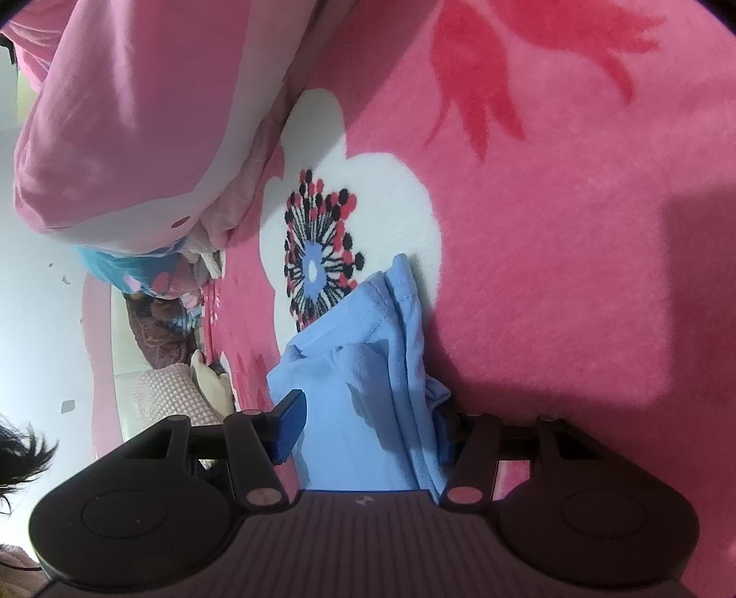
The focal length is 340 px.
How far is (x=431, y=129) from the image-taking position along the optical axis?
0.345ft

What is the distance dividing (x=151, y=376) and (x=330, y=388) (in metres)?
0.664

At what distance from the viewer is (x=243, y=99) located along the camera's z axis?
15.0 cm

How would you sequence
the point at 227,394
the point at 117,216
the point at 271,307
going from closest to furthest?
the point at 117,216
the point at 271,307
the point at 227,394

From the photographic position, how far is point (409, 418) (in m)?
0.111

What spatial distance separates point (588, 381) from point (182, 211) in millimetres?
272

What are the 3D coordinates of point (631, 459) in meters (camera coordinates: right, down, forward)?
(0.073, 0.043, 0.066)

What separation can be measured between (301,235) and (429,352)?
13.6 centimetres

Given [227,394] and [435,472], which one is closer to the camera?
[435,472]

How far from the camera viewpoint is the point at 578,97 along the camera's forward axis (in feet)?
0.193

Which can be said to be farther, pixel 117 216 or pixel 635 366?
pixel 117 216

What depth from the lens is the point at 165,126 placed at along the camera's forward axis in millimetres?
122

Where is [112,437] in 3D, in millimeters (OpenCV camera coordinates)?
(-921, 477, 911)

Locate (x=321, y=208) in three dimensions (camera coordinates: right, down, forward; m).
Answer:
(-0.026, -0.055, 0.188)

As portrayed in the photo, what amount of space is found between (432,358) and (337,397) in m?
0.059

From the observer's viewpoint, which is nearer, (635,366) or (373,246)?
(635,366)

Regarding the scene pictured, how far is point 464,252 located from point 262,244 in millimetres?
238

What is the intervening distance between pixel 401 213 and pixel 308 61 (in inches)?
5.38

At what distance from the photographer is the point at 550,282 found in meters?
0.080

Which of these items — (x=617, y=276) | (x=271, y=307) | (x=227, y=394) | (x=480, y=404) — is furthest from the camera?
(x=227, y=394)

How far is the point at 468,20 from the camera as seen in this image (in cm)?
8.0

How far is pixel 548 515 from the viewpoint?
46 mm

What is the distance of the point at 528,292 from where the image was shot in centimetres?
8.7
